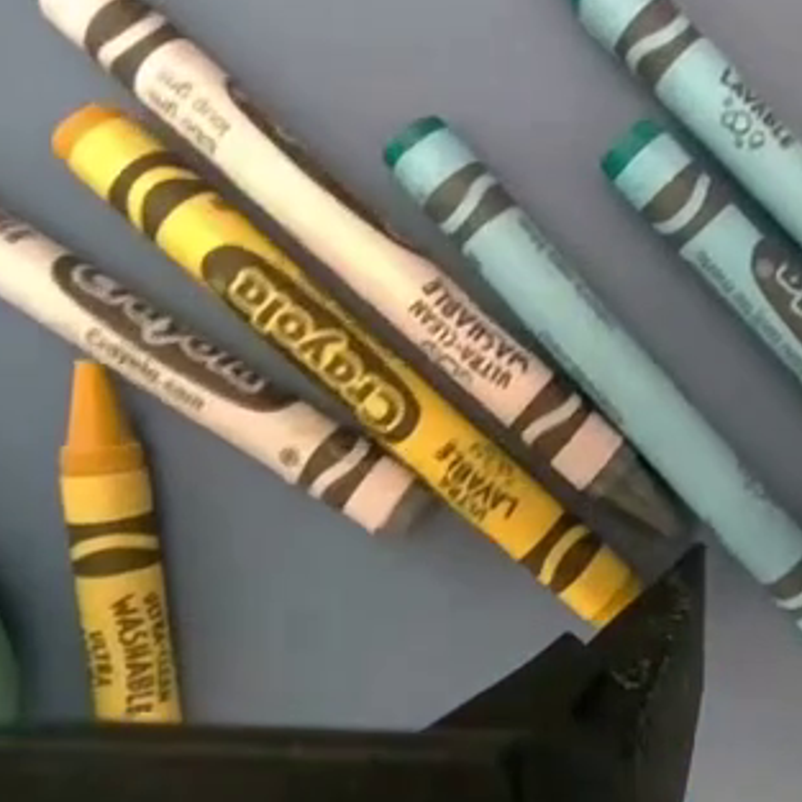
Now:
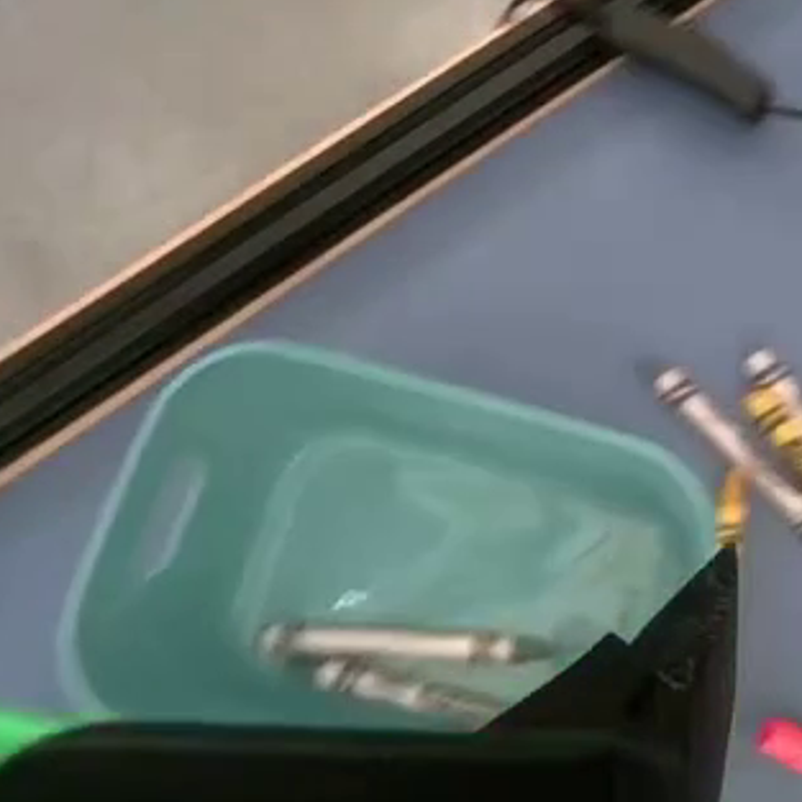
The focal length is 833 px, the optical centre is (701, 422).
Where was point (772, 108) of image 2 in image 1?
out of view
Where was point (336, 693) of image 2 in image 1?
out of view
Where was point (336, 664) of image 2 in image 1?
out of view
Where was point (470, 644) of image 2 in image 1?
out of view
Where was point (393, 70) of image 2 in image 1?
out of view
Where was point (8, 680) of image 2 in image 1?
out of view
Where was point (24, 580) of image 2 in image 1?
out of view
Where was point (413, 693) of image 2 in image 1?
out of view
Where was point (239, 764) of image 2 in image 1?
on the gripper
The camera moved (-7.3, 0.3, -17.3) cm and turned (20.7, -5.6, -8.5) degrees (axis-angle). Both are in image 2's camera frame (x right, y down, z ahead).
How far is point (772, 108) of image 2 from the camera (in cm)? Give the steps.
In image 1: out of view, so can't triangulate
Depth by eye ≈ 29.2 cm
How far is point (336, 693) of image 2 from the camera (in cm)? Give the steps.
In image 1: out of view, so can't triangulate
Depth by eye ≈ 25.2 cm
